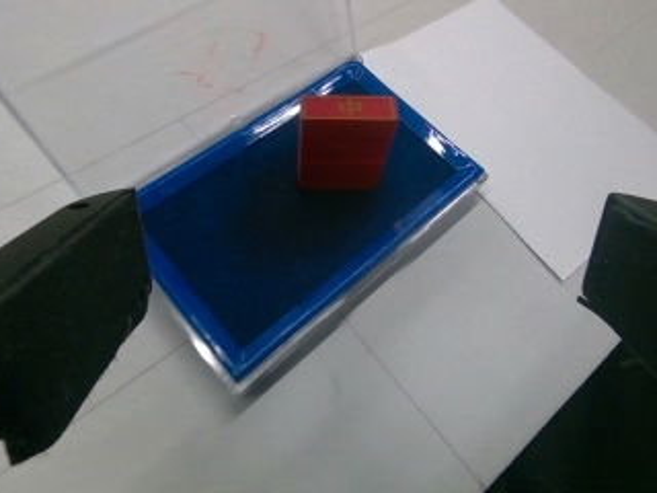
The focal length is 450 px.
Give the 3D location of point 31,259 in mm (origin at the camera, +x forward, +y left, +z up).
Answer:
(62, 41, -2)

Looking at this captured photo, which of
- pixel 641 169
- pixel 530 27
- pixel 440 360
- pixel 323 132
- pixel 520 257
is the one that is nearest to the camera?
pixel 323 132

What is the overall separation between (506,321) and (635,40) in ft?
0.674

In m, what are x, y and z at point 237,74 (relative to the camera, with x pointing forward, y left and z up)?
(0.203, 0.042, 0.078)

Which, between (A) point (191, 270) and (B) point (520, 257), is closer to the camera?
(A) point (191, 270)

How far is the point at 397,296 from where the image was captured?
179mm

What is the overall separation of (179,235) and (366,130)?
0.261 feet

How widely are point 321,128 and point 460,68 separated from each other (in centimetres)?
12.8

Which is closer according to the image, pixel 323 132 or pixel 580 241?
pixel 323 132

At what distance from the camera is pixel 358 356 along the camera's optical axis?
16.8cm

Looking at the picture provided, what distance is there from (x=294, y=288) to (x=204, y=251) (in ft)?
0.121

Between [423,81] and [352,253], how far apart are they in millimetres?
115

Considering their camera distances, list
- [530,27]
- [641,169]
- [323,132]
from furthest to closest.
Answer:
[530,27], [641,169], [323,132]

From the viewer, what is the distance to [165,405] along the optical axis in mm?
156

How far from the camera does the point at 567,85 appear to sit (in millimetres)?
237

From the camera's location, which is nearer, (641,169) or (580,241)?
(580,241)

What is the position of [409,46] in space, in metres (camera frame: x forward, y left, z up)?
(0.240, -0.044, 0.109)

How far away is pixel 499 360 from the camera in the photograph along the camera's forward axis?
0.171 metres

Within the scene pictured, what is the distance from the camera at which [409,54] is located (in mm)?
237

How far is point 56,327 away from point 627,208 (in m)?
0.095

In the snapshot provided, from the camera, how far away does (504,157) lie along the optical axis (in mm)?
213

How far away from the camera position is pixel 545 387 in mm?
169

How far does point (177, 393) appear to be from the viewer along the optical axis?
0.158m
